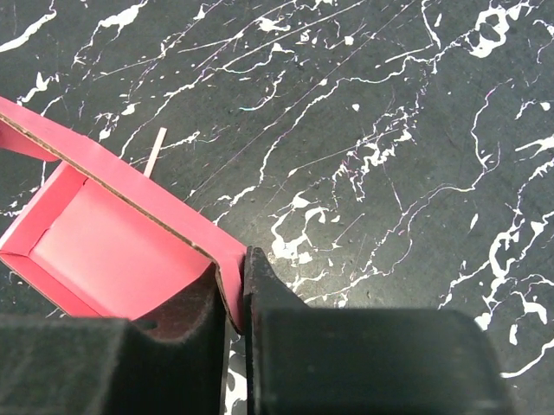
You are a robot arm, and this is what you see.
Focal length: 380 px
**Question:** Judging by depth only, is the spot at pixel x=513, y=360 nearer to the viewer than the spot at pixel x=461, y=24? Reply YES or NO.
**Answer:** YES

**Question:** Give me the range from the camera to the spot at pixel x=398, y=219. I need it in meters.
**Answer:** 0.233

**Question:** The spot at pixel x=131, y=101: less than 0.3 m from camera? Reply YES or NO.
**Answer:** YES

**Question:** What's the depth of the spot at pixel x=88, y=17 in this frame, in meters?
**Answer:** 0.249

